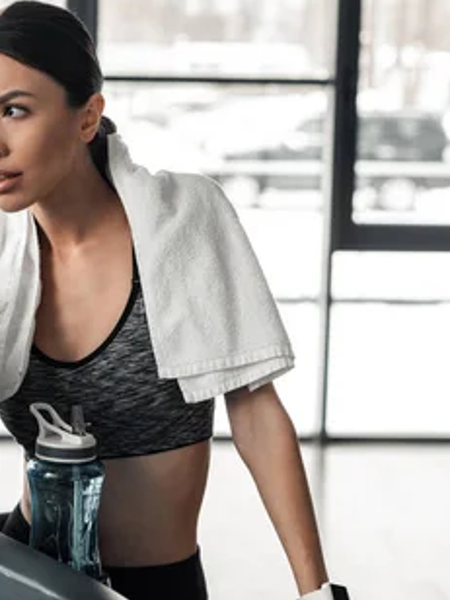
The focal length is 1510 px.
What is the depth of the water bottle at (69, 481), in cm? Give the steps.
Endpoints: (74, 408), (75, 570)
Real size ≈ 15.3 cm
Size in pixels = sqrt((75 - 74)^2 + (570 - 408)^2) = 162 px
Depth = focal length * real size / size in pixels = 1510 * 15.3 / 162 = 142.6 cm
